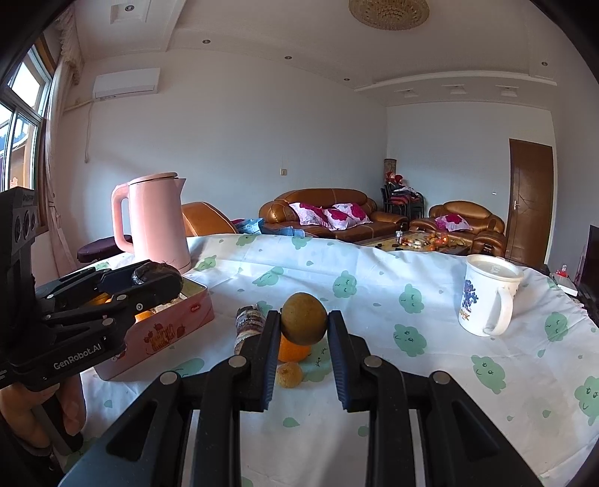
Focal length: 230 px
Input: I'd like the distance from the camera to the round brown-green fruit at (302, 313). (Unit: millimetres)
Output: 112 millimetres
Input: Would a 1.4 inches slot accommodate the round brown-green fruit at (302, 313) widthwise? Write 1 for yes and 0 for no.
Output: 1
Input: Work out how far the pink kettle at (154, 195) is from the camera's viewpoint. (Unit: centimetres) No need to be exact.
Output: 39 centimetres
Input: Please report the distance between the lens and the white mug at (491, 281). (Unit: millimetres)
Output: 215 millimetres
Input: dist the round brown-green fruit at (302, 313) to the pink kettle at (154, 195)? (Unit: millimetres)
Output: 440 millimetres
